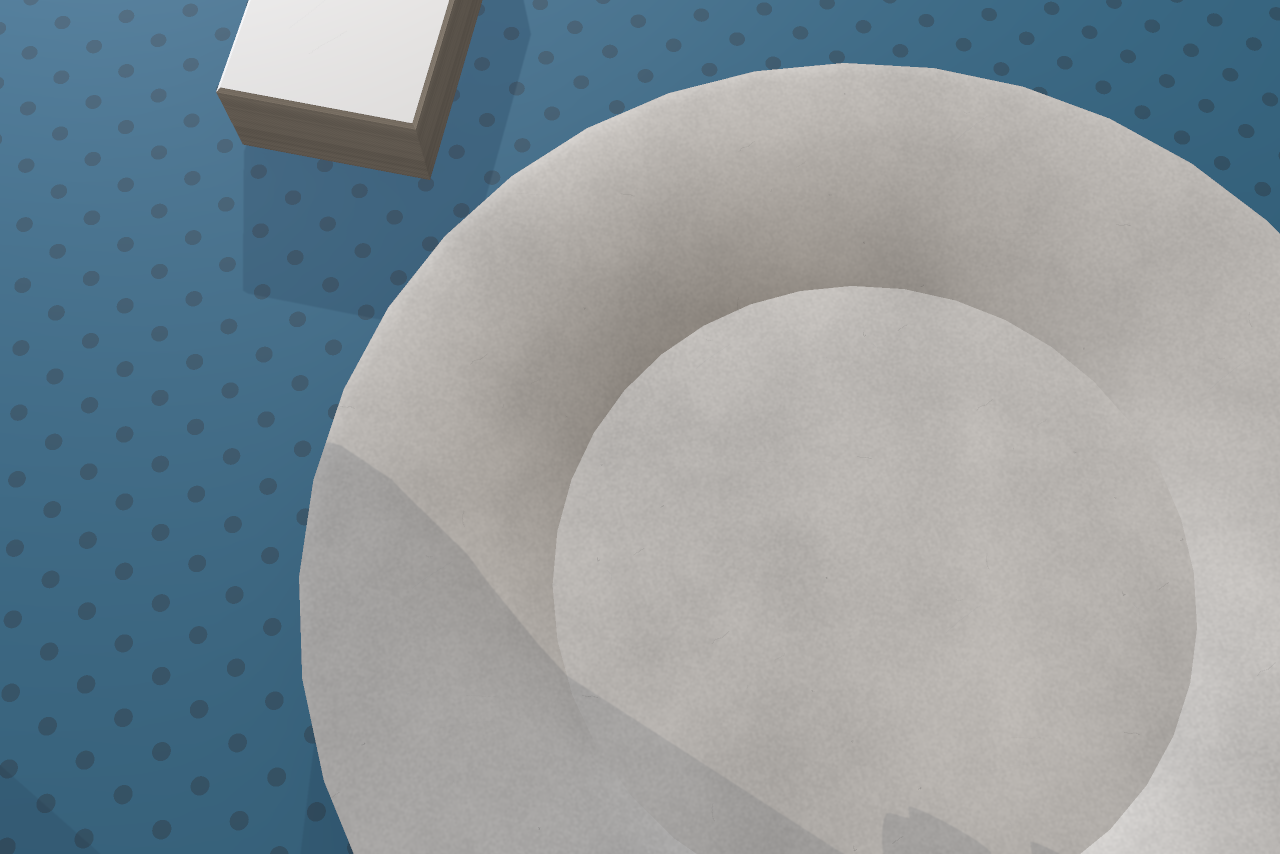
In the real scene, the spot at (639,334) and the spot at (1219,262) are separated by 11 cm, point to point.
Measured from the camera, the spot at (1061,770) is 26 cm away.
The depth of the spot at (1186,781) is 26 cm.
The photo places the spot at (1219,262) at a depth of 29 cm.
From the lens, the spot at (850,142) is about 29 cm away.
